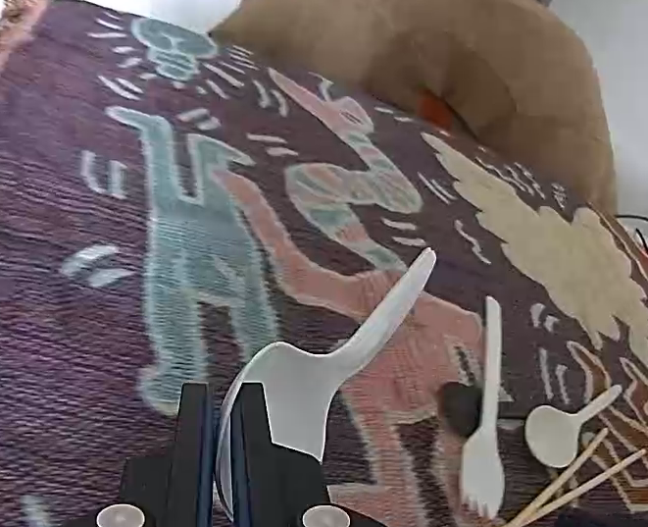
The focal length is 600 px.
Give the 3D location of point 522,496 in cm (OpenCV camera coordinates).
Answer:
(10.6, 11.8, 28.5)

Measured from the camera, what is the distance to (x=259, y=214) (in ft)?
1.153

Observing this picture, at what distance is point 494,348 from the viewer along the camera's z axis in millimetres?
364

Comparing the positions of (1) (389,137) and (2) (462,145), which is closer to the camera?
(1) (389,137)

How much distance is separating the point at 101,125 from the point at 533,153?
0.603m

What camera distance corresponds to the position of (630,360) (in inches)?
17.83

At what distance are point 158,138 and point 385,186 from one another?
18.0 cm

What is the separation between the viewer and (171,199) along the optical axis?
1.054 ft

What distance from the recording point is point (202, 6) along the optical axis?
64.92 inches

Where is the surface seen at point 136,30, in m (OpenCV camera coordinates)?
(-0.154, -0.198, 0.468)

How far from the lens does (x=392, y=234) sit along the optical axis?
1.336 feet

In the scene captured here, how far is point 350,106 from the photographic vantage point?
54.5 cm

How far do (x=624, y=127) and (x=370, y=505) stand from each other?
1.421m

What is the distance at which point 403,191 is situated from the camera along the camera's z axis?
464 mm

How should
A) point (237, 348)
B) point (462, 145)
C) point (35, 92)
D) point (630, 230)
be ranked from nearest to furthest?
point (237, 348) → point (35, 92) → point (462, 145) → point (630, 230)

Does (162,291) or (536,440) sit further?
(536,440)

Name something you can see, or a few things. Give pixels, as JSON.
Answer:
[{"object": "white spoon", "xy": [292, 397]}]

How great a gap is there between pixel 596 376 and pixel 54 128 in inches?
15.78
